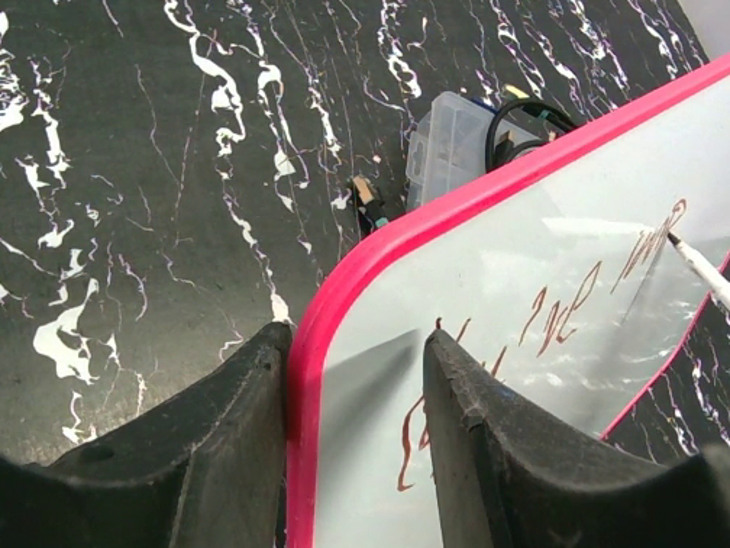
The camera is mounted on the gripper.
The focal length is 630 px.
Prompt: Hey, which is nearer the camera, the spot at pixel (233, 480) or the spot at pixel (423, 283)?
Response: The spot at pixel (233, 480).

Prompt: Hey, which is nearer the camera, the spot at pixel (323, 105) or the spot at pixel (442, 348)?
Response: The spot at pixel (442, 348).

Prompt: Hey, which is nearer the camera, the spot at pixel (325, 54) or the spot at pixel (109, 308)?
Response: The spot at pixel (109, 308).

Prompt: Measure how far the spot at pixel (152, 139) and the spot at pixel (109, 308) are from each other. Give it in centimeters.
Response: 11 centimeters.

